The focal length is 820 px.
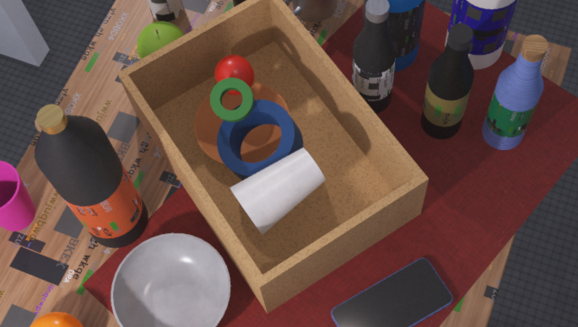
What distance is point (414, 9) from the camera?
3.737 ft

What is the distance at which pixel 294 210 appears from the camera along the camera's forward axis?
3.865ft

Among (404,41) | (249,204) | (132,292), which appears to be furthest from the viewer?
(404,41)

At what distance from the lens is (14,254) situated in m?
1.18

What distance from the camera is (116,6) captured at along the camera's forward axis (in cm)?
135.9

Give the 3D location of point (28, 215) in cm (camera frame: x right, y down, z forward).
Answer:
(-37.4, 7.4, 117.4)

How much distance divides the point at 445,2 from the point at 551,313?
0.96 metres

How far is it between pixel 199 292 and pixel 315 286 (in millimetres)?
160

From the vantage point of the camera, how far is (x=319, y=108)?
1.25 metres

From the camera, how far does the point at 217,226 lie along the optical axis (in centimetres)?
106.8

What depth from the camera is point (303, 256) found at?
1.02m

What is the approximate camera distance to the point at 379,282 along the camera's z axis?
3.670 feet

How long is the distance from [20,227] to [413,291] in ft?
1.86

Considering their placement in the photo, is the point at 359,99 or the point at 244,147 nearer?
the point at 359,99

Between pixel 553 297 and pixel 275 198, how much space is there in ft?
3.94

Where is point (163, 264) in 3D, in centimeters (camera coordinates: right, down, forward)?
(-17.6, 14.1, 114.7)

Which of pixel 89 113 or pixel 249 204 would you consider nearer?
pixel 249 204
